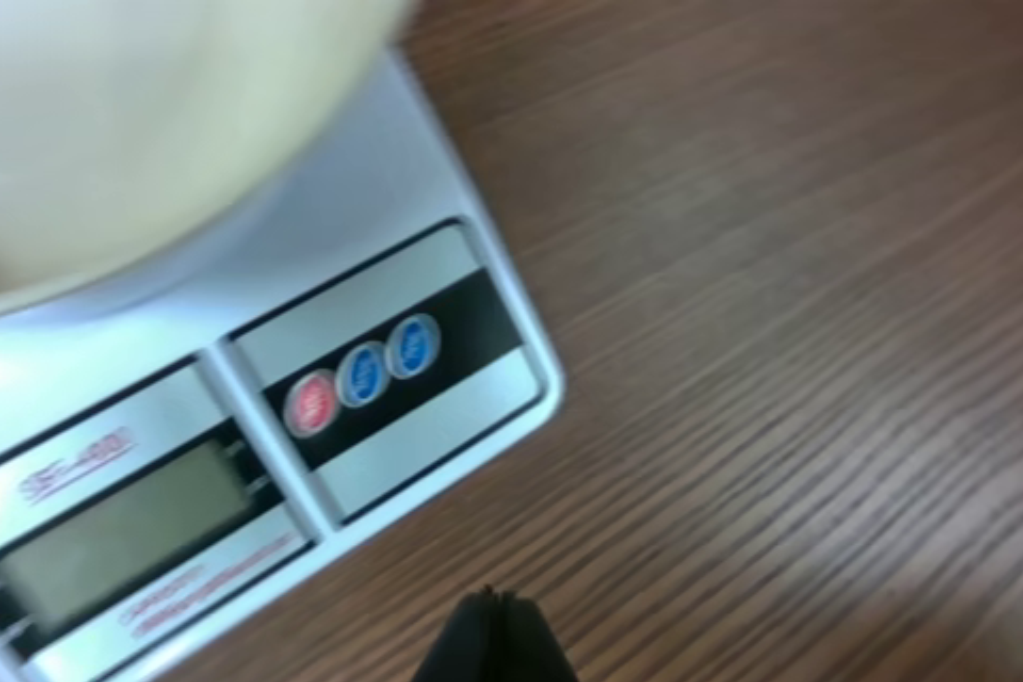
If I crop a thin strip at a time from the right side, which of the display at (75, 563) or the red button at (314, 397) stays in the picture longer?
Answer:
The display.
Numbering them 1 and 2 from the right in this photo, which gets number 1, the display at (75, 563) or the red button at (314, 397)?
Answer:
The red button.
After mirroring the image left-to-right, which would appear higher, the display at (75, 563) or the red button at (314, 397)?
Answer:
The red button.
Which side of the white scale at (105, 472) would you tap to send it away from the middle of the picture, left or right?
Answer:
Right.
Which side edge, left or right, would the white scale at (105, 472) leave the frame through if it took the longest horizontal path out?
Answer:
Right.
